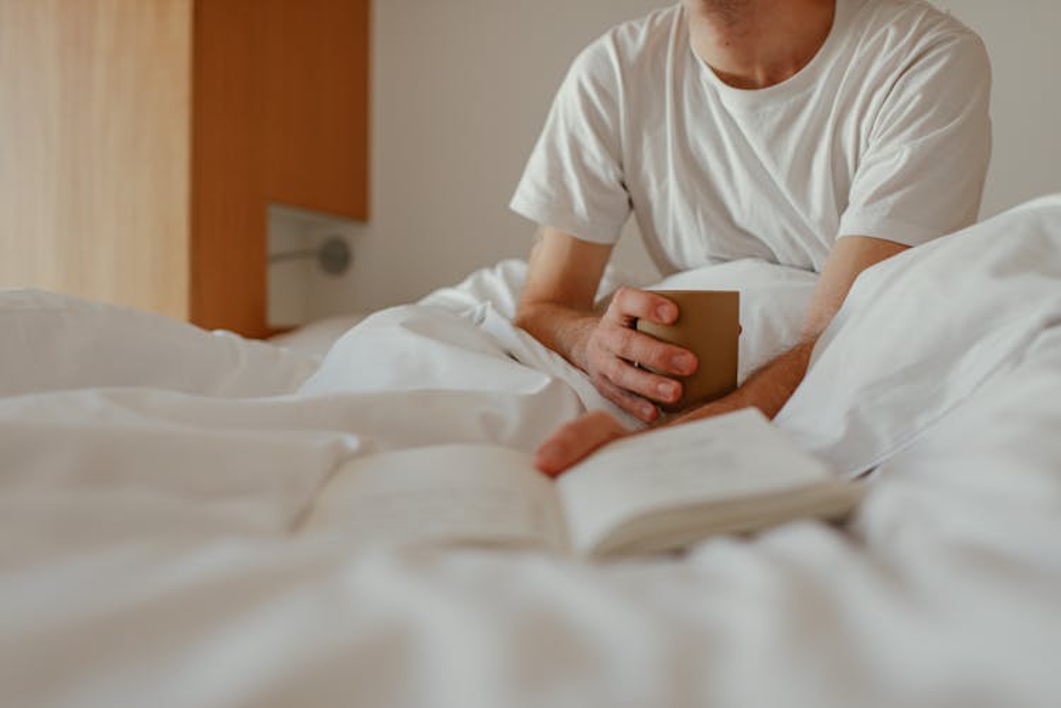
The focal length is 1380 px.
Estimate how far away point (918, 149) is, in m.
1.268
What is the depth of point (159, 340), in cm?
111.2
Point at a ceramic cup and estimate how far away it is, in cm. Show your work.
Pixel: (703, 340)
Endpoints: (699, 290), (705, 401)
Size in pixels = sqrt((705 - 699)^2 + (401 - 290)^2) = 111 px
Real size ≈ 8.0 cm
Depth = focal length * real size / size in pixels = 1380 * 8.0 / 111 = 99.5 cm
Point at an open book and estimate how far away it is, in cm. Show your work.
Pixel: (586, 494)
Endpoints: (314, 507), (849, 482)
Size in pixels = sqrt((849 - 314)^2 + (507 - 482)^2) = 536 px
Real size ≈ 28.6 cm
Depth = focal length * real size / size in pixels = 1380 * 28.6 / 536 = 73.6 cm
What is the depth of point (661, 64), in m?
1.464
